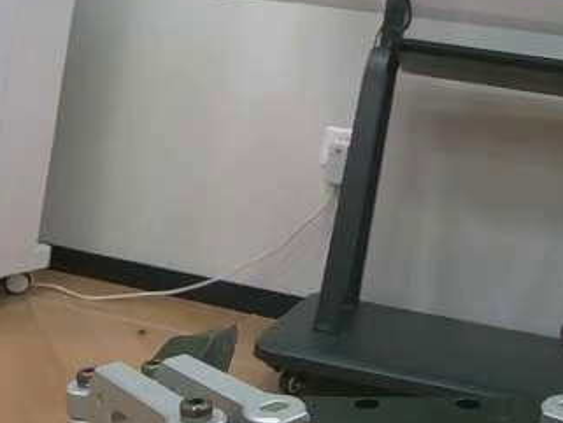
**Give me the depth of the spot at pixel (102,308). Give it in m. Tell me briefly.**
1.4 m, roughly.

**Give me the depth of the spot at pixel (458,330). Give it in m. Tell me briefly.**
1.3 m, roughly.

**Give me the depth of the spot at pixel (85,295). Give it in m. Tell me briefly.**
1.5 m, roughly.

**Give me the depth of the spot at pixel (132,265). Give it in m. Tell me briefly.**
1.6 m, roughly.

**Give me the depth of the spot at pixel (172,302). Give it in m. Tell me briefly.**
1.5 m, roughly.

